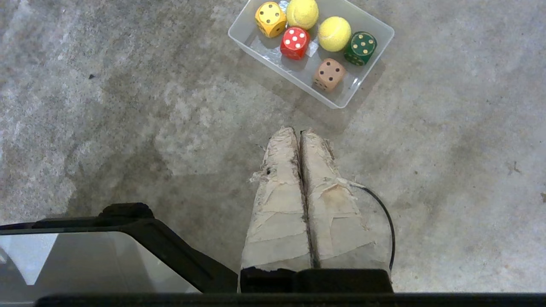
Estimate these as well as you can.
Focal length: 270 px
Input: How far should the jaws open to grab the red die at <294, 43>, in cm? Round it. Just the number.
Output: 5
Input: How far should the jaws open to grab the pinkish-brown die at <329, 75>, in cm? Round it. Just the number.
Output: 6
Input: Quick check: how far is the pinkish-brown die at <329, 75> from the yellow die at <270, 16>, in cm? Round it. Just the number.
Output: 16
